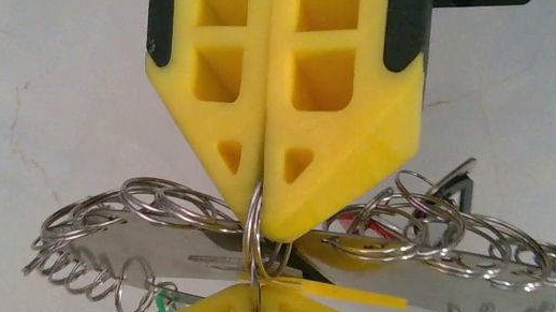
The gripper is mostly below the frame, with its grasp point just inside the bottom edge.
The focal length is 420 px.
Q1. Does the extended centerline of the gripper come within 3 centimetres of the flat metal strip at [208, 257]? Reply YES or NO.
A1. YES.

